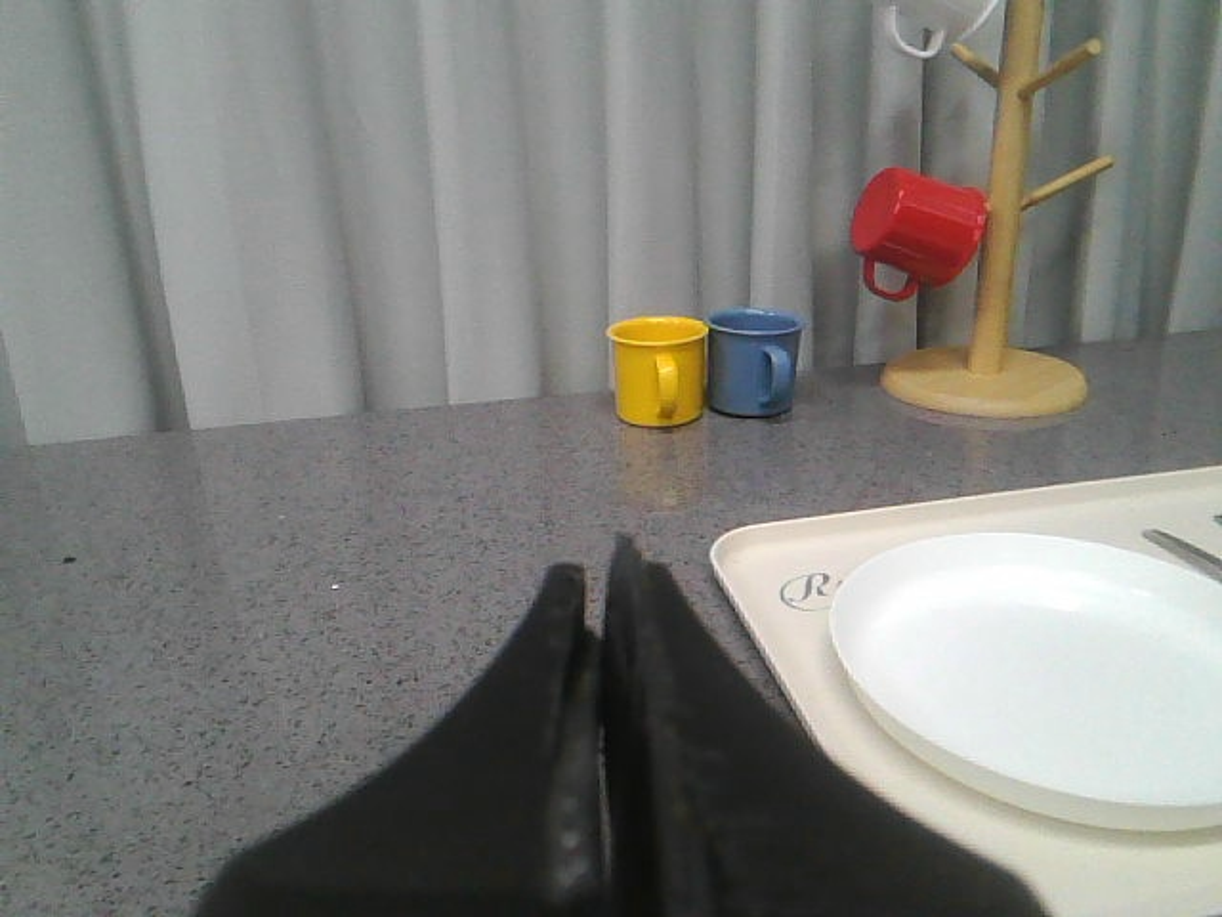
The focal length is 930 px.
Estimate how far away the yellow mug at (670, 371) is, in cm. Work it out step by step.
Physical size: about 6.5 cm
Endpoints: (615, 371), (703, 371)
Size in the image = 703 - 615 = 88 px
Distance = focal length * physical size / size in the image = 930 * 6.5 / 88 = 68.7 cm
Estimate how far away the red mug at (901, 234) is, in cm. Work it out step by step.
Physical size: about 9.2 cm
Endpoints: (852, 221), (973, 255)
Size in the image = sqrt((973 - 852)^2 + (255 - 221)^2) = 126 px
Distance = focal length * physical size / size in the image = 930 * 9.2 / 126 = 67.9 cm
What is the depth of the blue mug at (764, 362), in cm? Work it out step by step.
Physical size: about 6.6 cm
Endpoints: (709, 362), (795, 362)
Size in the image = 795 - 709 = 86 px
Distance = focal length * physical size / size in the image = 930 * 6.6 / 86 = 71.4 cm
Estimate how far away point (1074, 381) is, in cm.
72.2
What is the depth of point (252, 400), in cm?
73.5
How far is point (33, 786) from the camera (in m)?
0.359
